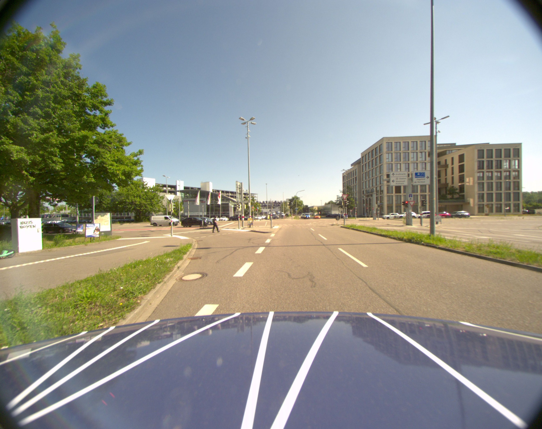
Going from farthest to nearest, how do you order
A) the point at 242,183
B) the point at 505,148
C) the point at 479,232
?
the point at 505,148
the point at 242,183
the point at 479,232

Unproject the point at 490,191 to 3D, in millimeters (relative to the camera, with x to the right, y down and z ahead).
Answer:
(71334, -8223, 62074)

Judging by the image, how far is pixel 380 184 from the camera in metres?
66.1

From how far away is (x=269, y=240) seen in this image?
41.5 feet

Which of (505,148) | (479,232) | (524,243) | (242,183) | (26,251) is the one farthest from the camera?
(505,148)

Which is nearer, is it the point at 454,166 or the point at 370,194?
the point at 370,194

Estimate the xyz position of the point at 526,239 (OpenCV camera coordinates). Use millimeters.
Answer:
(16005, 1411, 11985)

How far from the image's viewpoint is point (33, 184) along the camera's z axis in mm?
14489

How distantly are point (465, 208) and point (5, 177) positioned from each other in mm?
99795

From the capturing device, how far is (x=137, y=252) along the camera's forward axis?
361 inches

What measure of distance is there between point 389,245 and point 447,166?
88494 mm

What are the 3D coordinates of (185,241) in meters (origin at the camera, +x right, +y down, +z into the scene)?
(-6.02, 1.74, 13.18)

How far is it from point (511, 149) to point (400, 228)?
79.3m

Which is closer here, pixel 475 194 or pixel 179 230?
pixel 179 230

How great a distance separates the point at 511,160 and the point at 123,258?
101260 mm

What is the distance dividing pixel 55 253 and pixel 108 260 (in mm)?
4293

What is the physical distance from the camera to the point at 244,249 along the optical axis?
9704 millimetres

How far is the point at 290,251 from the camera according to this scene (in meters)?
8.90

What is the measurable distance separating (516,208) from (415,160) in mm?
36344

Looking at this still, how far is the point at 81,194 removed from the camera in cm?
1592

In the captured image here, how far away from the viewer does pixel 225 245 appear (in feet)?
37.2

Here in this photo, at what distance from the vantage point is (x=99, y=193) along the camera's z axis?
1613cm

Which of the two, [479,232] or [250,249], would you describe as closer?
[250,249]
